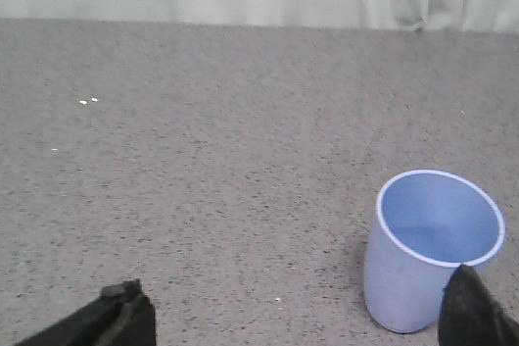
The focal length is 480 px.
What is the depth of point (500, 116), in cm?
55.8
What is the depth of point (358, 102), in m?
0.55
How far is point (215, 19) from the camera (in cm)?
64.9
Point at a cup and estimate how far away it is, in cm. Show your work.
Position in the image: (437, 224)
Edge pixels: (365, 302), (472, 183)
Size in pixels = sqrt((472 - 365)**2 + (302 - 183)**2) = 160 px
Real size ~ 11.2 cm
Distance = focal length * real size / size in pixels = 480 * 11.2 / 160 = 33.6 cm
